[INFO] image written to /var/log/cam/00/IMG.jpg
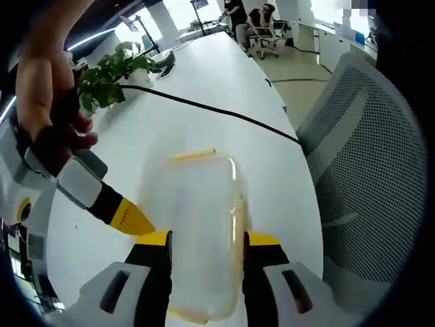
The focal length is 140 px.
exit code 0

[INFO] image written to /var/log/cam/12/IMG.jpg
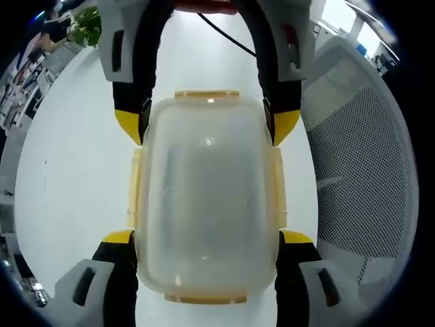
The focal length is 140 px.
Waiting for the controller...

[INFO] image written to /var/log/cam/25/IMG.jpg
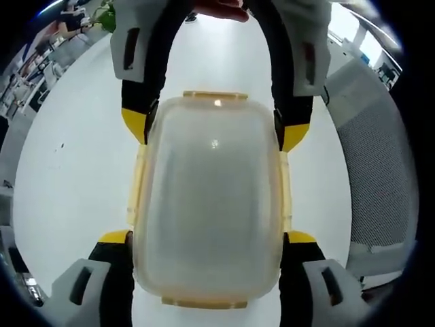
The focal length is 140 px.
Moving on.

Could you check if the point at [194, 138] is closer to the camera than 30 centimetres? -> yes
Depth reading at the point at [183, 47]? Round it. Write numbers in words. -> twenty-nine centimetres
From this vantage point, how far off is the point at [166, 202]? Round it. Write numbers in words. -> fourteen centimetres
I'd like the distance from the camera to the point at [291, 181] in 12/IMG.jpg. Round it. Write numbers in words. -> seventeen centimetres
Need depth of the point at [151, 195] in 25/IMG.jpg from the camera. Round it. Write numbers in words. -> fourteen centimetres
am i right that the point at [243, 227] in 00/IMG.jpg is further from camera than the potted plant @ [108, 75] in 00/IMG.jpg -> no
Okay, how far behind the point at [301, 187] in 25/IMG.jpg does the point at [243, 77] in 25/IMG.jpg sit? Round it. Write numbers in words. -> seven centimetres
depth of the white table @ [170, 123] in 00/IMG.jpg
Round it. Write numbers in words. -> thirty-four centimetres
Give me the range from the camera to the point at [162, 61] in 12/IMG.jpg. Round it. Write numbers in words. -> twenty-six centimetres
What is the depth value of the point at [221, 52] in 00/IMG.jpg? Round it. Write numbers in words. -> fifty-seven centimetres
